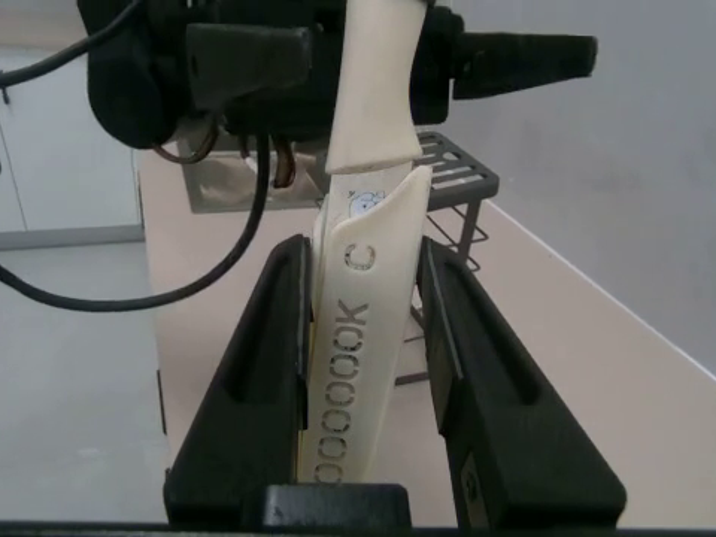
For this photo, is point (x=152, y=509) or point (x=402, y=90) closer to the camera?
point (x=402, y=90)
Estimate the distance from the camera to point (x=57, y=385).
around 53.7 inches
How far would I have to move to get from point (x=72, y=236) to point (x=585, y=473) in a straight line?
around 82.3 inches
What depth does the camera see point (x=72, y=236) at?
around 71.5 inches
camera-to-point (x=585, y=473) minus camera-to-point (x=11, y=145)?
around -59.2 inches
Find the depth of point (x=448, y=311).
around 3.9 inches
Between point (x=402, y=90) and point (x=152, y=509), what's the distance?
around 49.3 inches
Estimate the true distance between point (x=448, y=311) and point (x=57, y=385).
around 62.3 inches
